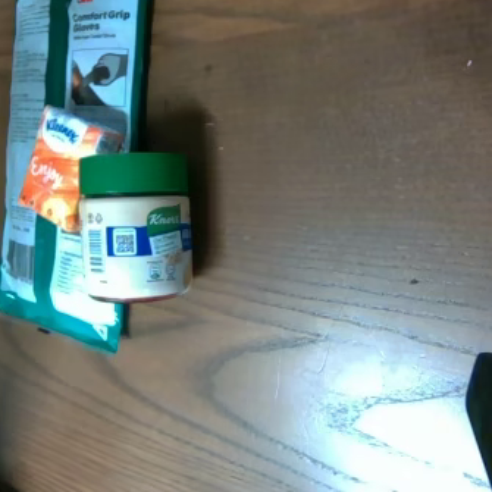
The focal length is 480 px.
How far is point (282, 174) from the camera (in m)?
0.280
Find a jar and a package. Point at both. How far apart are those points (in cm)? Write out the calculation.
Jar: pixel (132, 184), depth ≈ 26.4 cm
Package: pixel (84, 0), depth ≈ 33.4 cm
Gap in the image plane ≈ 14.4 cm
Depth gap = 33.4 − 26.4 = 7.0 cm
Straight-line distance = √(gap in the image plane² + depth gap²) = √(14.4² + 7.0²) = 16.0 cm
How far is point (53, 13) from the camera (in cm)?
34.8
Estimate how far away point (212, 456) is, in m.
0.316
